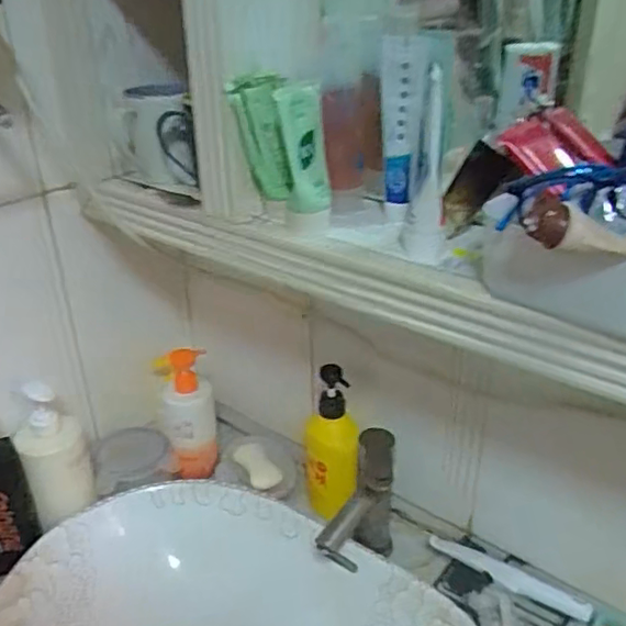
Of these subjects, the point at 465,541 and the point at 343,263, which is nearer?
the point at 343,263

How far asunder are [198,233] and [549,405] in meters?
0.408

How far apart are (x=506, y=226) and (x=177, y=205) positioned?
1.254 ft

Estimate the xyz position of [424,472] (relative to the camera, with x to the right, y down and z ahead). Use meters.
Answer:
(0.141, 0.202, 0.829)

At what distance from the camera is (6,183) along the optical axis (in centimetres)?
74.7

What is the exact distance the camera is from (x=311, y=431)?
0.855 metres

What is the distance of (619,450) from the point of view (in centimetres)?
65.4

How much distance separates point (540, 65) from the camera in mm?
642

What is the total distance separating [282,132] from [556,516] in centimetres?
51.6

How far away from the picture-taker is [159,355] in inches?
36.59

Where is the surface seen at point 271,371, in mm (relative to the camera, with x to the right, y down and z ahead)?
(-59, 84, 939)

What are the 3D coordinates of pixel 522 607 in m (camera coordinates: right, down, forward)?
(0.239, 0.337, 0.750)

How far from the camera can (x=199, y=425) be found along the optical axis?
0.967 metres

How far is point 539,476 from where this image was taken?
732 mm

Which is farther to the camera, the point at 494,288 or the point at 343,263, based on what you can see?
the point at 343,263

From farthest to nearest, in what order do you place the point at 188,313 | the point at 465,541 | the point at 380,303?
the point at 188,313, the point at 465,541, the point at 380,303

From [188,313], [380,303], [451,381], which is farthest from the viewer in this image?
[188,313]

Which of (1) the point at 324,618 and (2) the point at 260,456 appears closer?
(1) the point at 324,618

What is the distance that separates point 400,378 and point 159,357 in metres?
0.348

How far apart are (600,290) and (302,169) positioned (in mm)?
280

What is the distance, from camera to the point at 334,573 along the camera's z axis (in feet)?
2.586

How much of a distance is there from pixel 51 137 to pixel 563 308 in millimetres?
587

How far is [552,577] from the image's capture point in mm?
754
